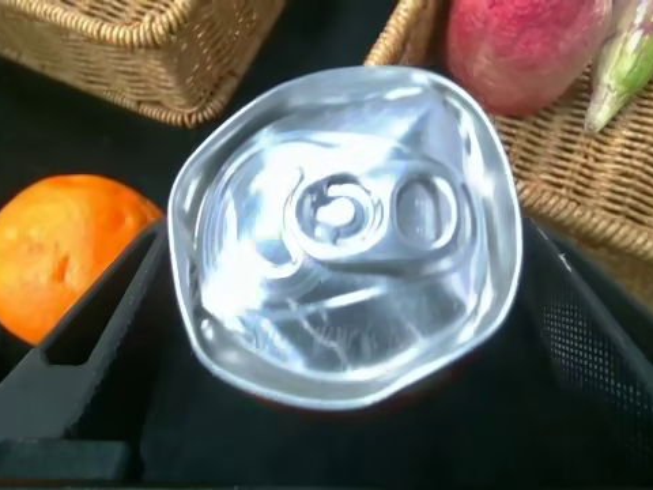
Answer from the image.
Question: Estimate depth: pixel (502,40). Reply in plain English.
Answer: In this image, the depth of pixel (502,40) is roughly 0.176 m.

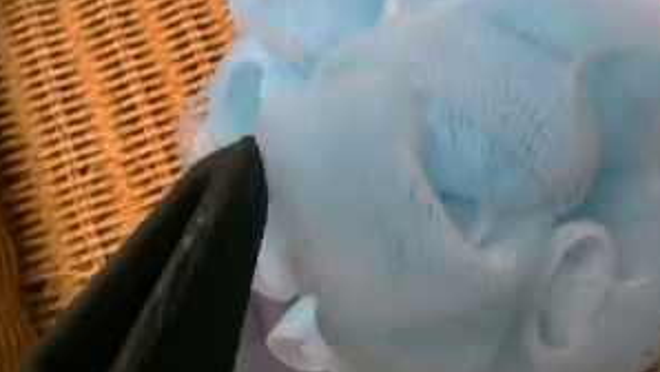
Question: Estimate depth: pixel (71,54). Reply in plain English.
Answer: In this image, the depth of pixel (71,54) is roughly 0.315 m.

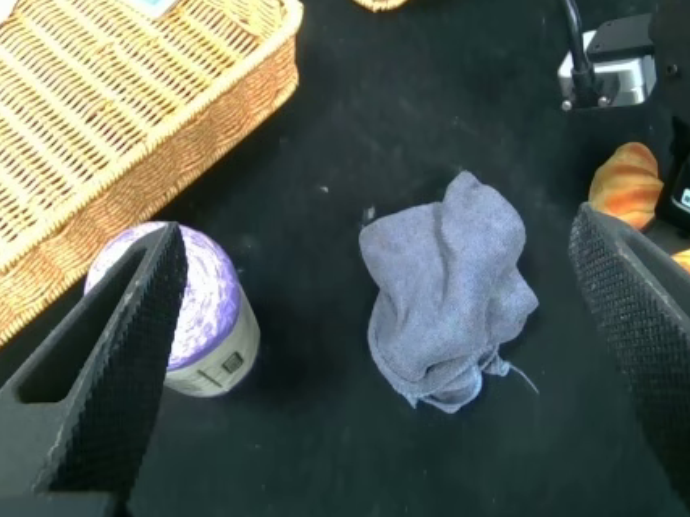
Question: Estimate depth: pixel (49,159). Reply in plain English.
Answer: In this image, the depth of pixel (49,159) is roughly 0.336 m.

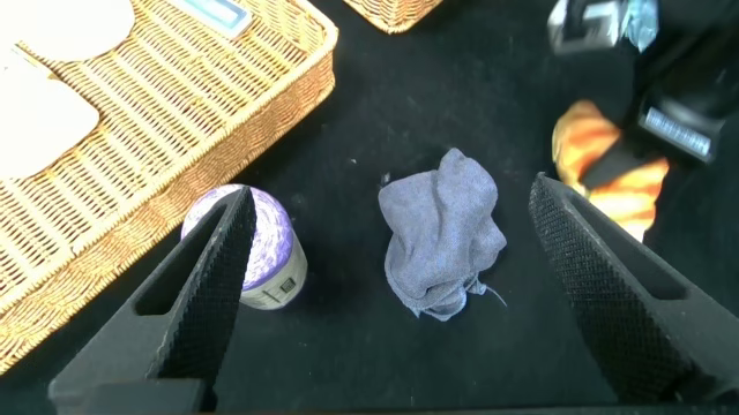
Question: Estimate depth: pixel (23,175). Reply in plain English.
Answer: In this image, the depth of pixel (23,175) is roughly 0.312 m.

